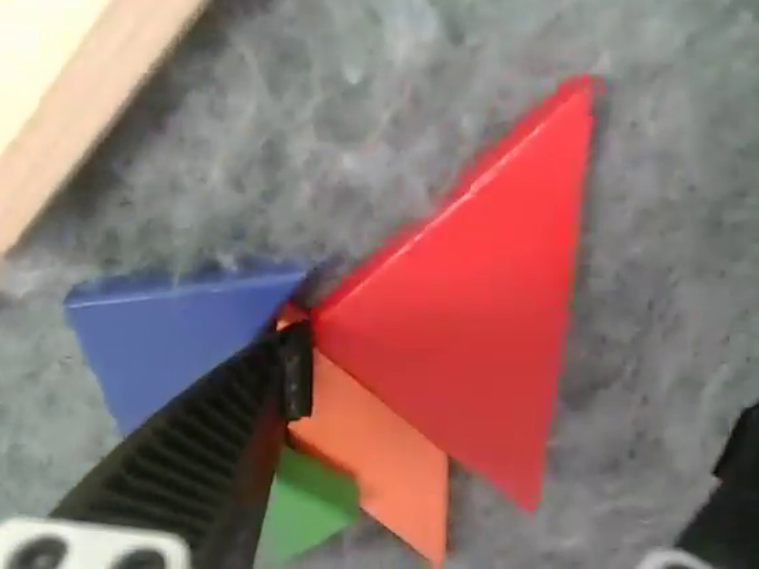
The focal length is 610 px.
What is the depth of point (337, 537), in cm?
15.4
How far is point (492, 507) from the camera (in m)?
0.15
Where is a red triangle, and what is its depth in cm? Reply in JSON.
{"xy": [450, 325], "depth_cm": 11.2}
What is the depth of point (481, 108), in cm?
10.2
